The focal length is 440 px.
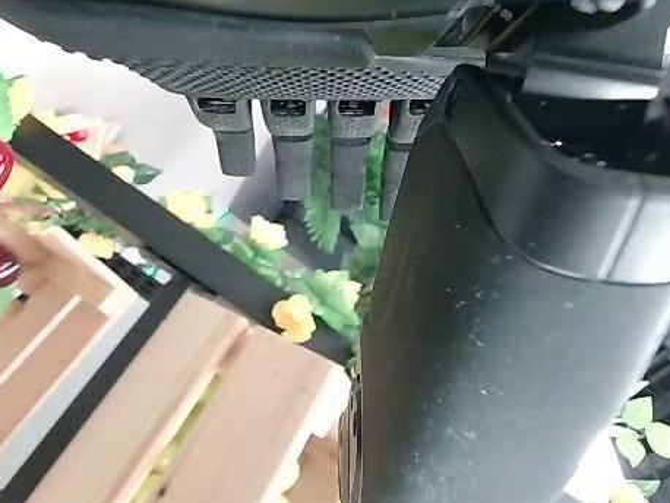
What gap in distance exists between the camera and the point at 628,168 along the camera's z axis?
5.7cm

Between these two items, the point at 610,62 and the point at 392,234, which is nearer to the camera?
the point at 610,62

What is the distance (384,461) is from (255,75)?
7.5 cm

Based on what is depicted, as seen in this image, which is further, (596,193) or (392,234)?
(392,234)

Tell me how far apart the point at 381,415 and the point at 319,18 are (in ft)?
0.213

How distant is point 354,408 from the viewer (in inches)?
3.76

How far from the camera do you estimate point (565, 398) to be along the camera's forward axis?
63 mm

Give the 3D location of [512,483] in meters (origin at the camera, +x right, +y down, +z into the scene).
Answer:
(0.029, 0.038, 0.076)

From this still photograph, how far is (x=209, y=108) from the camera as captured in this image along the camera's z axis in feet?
0.396

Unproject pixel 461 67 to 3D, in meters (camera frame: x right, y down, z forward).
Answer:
(0.018, -0.026, 0.063)

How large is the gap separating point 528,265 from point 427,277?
0.050ft

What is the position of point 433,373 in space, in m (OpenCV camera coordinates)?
(0.015, 0.018, 0.069)

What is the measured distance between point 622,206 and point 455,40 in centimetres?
3.2

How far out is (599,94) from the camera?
55mm

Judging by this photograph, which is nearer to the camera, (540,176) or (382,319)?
(540,176)

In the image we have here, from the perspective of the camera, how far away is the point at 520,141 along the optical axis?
0.051m

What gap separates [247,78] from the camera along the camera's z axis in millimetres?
84

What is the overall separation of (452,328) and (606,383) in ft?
0.068

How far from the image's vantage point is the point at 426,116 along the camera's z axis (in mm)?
70

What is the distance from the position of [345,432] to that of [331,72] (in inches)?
3.03

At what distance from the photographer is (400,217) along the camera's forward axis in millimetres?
74
